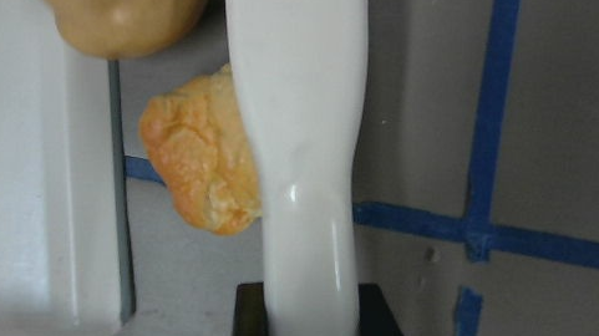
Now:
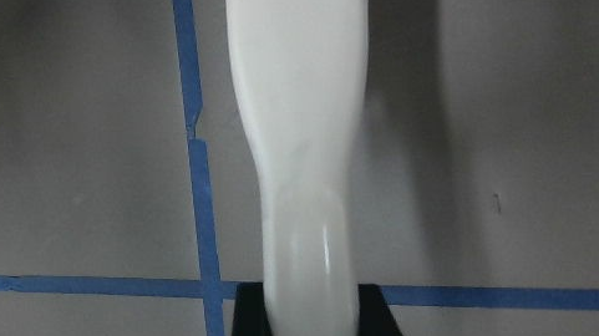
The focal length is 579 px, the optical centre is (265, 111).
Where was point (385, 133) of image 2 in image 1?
out of view
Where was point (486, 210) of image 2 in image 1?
out of view
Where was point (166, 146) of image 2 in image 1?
out of view
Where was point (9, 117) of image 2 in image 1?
out of view
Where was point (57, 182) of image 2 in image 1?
out of view
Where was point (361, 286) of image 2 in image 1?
on the gripper
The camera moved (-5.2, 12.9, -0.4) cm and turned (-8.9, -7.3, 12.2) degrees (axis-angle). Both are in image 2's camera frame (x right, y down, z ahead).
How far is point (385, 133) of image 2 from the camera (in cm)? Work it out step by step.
Match in image 1: out of view, so can't triangulate
Depth by eye ~ 26.5 cm
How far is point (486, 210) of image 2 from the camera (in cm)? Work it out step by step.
Match in image 1: out of view, so can't triangulate
Depth by eye ~ 25.9 cm
